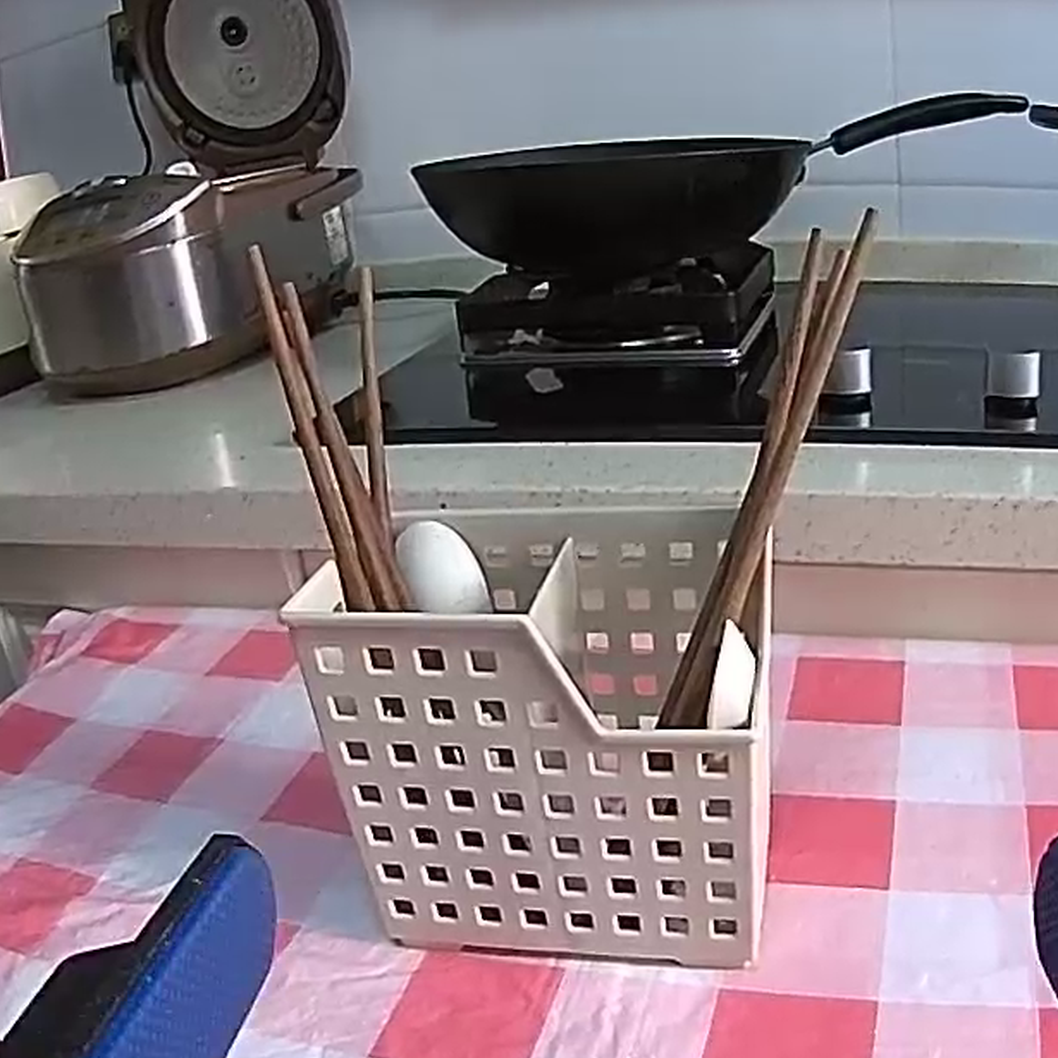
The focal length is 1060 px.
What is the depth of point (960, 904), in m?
0.385
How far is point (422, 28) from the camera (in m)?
1.032
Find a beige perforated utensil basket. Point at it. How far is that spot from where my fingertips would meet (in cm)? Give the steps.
Where the fingertips would meet: pixel (665, 862), depth ≈ 12.9 cm
Beige perforated utensil basket: pixel (522, 811), depth ≈ 34.3 cm
Forward = object depth − fingertip depth = 34.3 − 12.9 = 21.4 cm
Right of the fingertips ≈ -4.5 cm
Down from the fingertips ≈ 4.3 cm
Distance = √(forward² + right² + down²) = √(21.4² + (-4.5)² + 4.3²) = 22.3 cm
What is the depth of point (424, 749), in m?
0.336
